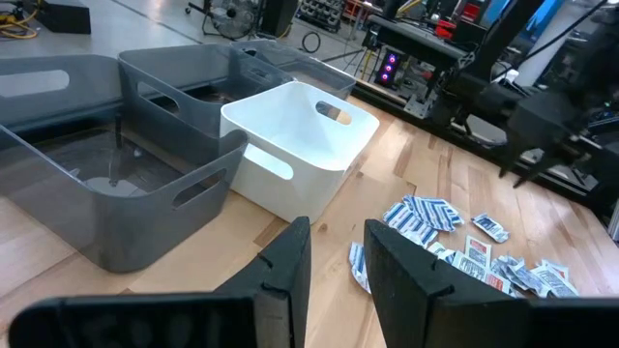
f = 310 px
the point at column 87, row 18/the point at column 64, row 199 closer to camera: the point at column 64, row 199
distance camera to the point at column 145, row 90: 0.356m
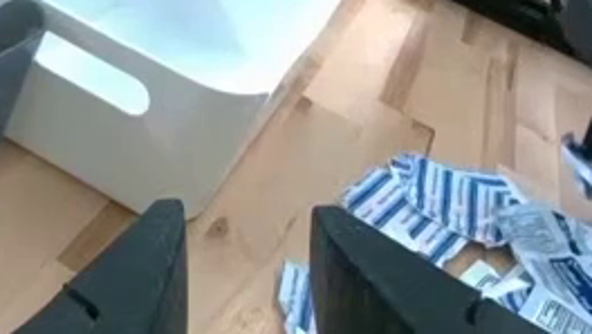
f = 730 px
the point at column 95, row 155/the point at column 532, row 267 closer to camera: the point at column 95, row 155
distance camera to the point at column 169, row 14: 0.460m
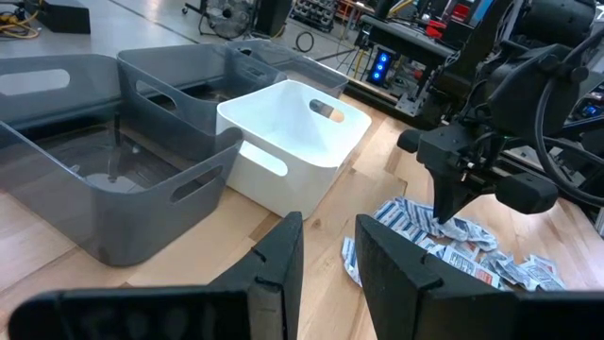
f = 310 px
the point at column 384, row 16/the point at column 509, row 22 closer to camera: the point at column 509, row 22
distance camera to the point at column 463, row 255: 0.360m
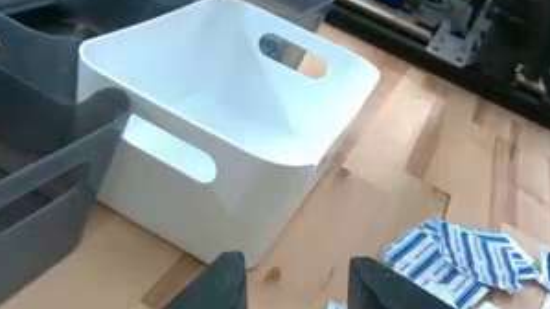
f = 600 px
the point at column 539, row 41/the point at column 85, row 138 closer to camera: the point at column 85, row 138
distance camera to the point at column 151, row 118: 0.280m
